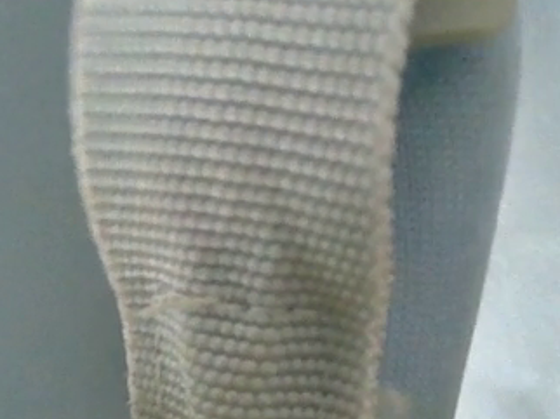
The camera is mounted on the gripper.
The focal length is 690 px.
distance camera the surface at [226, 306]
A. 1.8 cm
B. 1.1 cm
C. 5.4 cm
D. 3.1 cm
C. 5.4 cm
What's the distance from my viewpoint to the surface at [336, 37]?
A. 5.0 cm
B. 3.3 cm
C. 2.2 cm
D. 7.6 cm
A. 5.0 cm
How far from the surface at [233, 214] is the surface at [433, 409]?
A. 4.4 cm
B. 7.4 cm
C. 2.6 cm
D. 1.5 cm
C. 2.6 cm
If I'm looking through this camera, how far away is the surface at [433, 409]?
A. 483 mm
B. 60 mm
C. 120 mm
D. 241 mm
B. 60 mm
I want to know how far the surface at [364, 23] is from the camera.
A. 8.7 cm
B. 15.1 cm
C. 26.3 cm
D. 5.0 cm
D. 5.0 cm
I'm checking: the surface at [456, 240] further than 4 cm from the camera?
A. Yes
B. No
A. Yes
